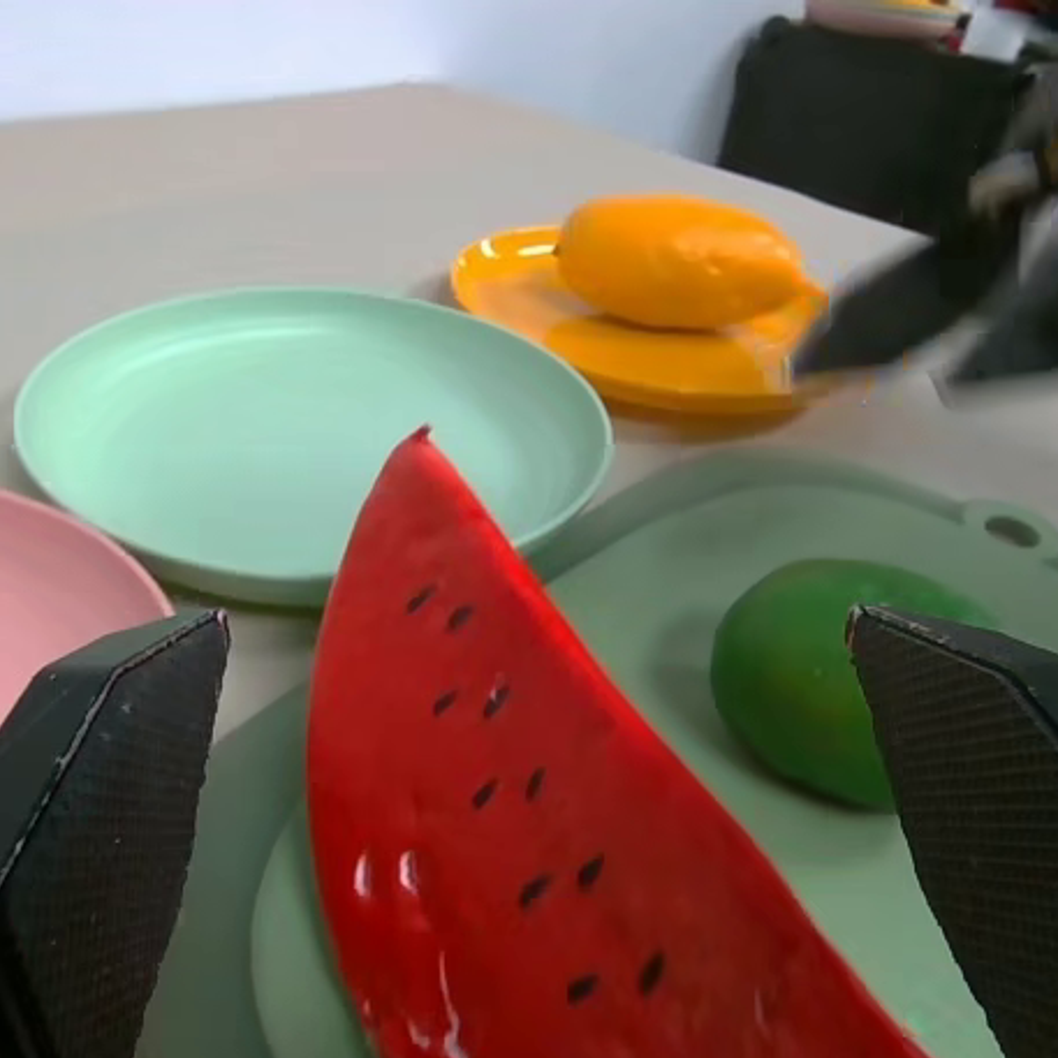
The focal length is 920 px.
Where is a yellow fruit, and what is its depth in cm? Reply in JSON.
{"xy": [679, 258], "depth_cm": 40.5}
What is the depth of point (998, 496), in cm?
34.4
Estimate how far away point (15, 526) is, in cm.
24.7
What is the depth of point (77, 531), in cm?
23.9
